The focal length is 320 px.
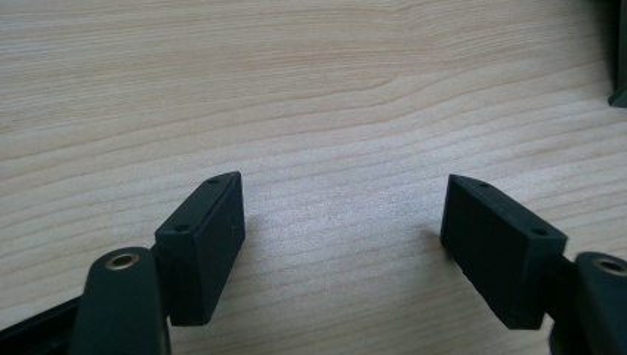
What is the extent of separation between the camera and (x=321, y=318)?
99mm

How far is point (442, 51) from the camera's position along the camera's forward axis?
15.5 centimetres

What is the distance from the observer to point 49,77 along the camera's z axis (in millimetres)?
144

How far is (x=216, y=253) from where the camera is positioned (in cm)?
7.5

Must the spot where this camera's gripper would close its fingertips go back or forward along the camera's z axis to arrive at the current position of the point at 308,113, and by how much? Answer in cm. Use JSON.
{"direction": "forward", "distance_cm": 2.3}

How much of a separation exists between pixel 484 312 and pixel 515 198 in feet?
0.144

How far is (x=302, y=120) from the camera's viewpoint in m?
0.134

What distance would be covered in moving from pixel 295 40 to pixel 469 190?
11.4cm

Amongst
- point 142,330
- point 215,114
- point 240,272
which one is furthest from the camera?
point 215,114

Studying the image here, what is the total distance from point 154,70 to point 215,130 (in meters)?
0.047

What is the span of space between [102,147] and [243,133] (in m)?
0.056

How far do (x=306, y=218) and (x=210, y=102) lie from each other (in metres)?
0.067

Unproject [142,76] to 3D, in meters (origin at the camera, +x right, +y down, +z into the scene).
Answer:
(-0.078, -0.046, 0.145)

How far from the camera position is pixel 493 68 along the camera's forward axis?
0.489 ft

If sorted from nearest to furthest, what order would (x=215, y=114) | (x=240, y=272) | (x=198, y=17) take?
(x=240, y=272) < (x=215, y=114) < (x=198, y=17)

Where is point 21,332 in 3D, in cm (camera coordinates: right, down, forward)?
(-5.4, 2.9, 5.9)

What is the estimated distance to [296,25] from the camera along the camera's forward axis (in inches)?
6.39

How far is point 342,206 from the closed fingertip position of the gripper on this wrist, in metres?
0.004

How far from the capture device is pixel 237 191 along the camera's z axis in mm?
90

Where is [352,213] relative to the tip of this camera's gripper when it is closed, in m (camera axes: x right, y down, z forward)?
(0.004, 0.005, 0.002)

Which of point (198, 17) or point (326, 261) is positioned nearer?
point (326, 261)

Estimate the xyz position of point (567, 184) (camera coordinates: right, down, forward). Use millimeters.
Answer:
(96, 2, 121)

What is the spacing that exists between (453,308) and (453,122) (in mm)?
74

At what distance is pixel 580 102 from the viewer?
0.457 feet

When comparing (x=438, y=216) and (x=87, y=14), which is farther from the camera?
(x=87, y=14)

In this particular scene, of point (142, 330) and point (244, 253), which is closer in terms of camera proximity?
point (142, 330)

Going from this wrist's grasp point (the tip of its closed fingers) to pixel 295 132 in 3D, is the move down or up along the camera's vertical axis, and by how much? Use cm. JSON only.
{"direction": "up", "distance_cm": 2.6}
